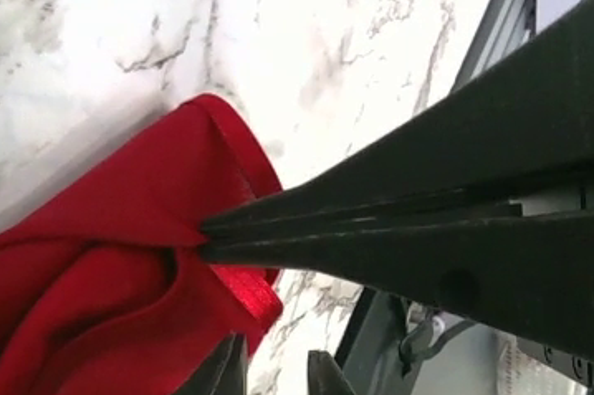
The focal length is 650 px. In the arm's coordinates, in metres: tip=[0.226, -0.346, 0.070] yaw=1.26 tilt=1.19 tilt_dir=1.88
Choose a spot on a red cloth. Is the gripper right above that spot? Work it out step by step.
Red cloth: pixel (91, 308)
Spot straight below the gripper: (142, 334)
Offset right in the picture ~ -0.016 m
Offset up in the picture ~ 0.012 m
Picture right, in the arm's axes = (cos(yaw), sin(yaw)) = (cos(1.26), sin(1.26)) = (0.306, 0.952)
Picture up, in the arm's axes = (-sin(yaw), cos(yaw)) = (-0.952, 0.306)
Move = offset right * picture right + offset up * picture up = -0.016 * (0.306, 0.952) + 0.012 * (-0.952, 0.306) = (-0.016, -0.012) m
Goal = tip + move = (0.226, -0.346) + (-0.016, -0.012) = (0.210, -0.358) m
Distance to move = sqrt((-0.016)**2 + (-0.012)**2) = 0.02000 m
Lined up (within 0.02 m)? 0.02000 >= 0.02, so no
